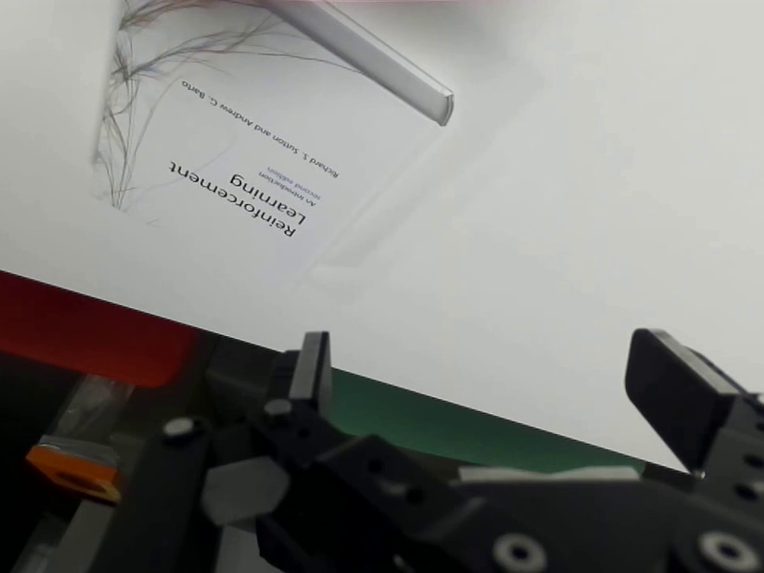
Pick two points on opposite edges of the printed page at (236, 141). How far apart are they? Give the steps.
Real span ≈ 18.4 cm
Edges: (113, 59), (352, 219)
Apparent span = √((352 - 113)² + (219 - 59)²) = 288 px
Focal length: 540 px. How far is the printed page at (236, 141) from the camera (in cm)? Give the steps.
Depth = focal length · real span / apparent span = 540 · 18.4 / 288 = 34.5 cm
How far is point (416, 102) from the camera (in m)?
0.320
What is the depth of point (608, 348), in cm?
49.8
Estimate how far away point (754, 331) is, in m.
0.434
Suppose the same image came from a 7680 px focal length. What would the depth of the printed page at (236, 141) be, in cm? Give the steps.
Depth = focal length · real span / apparent span = 7680 · 18.4 / 288 = 490.7 cm
